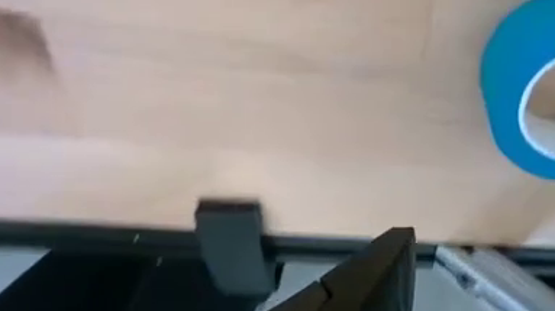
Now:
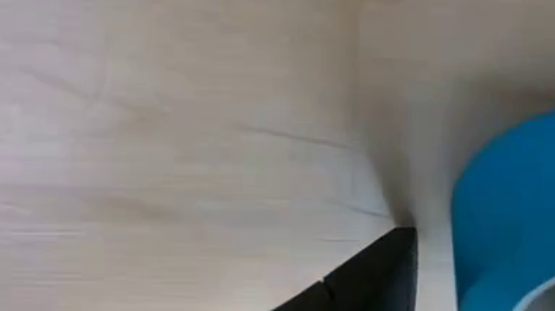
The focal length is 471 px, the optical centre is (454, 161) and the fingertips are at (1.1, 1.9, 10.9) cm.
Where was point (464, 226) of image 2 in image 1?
[487, 70]
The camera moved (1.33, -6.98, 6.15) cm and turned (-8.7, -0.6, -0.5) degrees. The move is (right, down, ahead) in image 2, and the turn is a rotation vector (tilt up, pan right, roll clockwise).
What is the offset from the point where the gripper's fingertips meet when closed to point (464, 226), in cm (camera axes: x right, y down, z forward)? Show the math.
In image 1: (487, 70)
Lens distortion: small
With the camera's turn undone = (487, 70) rotated by (8.7, 0.6, 0.5) degrees = (495, -7)
Shift in y = -7 - 226 = -233 px
Pixels from centre = -7 - 161 = -168 px
Depth = (focal length * move down - pixels from centre * move ahead) / shift = (471 * (-6.98) - (-168) * 6.15) / (-233) = (-3287.58 - (-1033.2)) / (-233) = -2254.38 / (-233) = 9.7 cm
Right of the camera = (x - centre x) * depth / focal length = (464 - 454) * 9.7 / 471 = 0.2 cm
Down from the camera = (y - centre y) * depth / focal length = (226 - 161) * 9.7 / 471 = 1.3 cm
From the fingertips = (right, down, depth) - fingertips = (0.2, 1.3, 9.7) - (1.1, 1.9, 10.9) = (-0.9, -0.6, -1.2) cm
Would the fingertips close on that exact spot? yes
